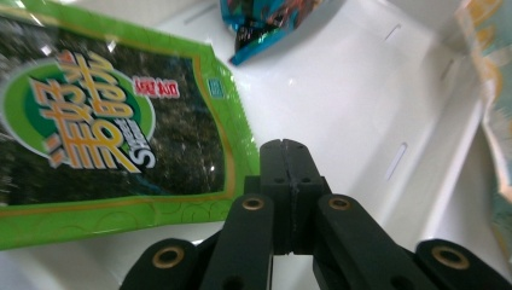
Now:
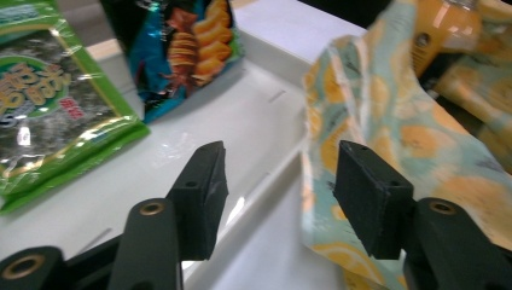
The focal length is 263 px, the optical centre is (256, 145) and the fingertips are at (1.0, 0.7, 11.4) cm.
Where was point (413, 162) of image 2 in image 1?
out of view
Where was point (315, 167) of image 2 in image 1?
[508, 147]
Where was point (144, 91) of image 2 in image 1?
[240, 13]
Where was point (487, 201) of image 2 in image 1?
out of view
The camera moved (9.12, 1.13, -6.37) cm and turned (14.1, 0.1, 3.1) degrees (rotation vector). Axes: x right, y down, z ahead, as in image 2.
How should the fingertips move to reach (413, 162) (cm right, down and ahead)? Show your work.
Match in image 1: out of view, so can't triangulate
Depth ≈ 16.8 cm
Right of the camera = (x − centre x) × depth ÷ focal length = (413 − 256) × 16.8 ÷ 263 = 10.0 cm
Down from the camera = (y − centre y) × depth ÷ focal length = (162 − 145) × 16.8 ÷ 263 = 1.1 cm
Offset = (right, down, depth) − fingertips = (10.0, 1.1, 16.8) − (1.0, 0.7, 11.4) = (9.0, 0.4, 5.4) cm
If I closed now, would that point be between the fingertips? no
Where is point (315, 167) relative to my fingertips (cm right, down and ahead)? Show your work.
Match in image 1: (508, 147)
Lens distortion: small
With the camera's turn undone = (508, 147) rotated by (-14.1, -0.1, -3.1) degrees = (515, 199)
Parallax in x = 515 − 315 = 200 px
Pixels from centre = 515 − 256 = 259 px
Depth = (focal length × move right − pixels from centre × move ahead) ÷ parallax = (263 × 9.12 − 259 × (-6.37)) ÷ 200 = (2398.56 − (-1649.83)) ÷ 200 = 4048.39 ÷ 200 = 20.2 cm
Right of the camera = (x − centre x) × depth ÷ focal length = (315 − 256) × 20.2 ÷ 263 = 4.5 cm
Down from the camera = (y − centre y) × depth ÷ focal length = (167 − 145) × 20.2 ÷ 263 = 1.7 cm
Offset = (right, down, depth) − fingertips = (4.5, 1.7, 20.2) − (1.0, 0.7, 11.4) = (3.5, 1.0, 8.8) cm
If I closed now, would that point be between the fingertips? no
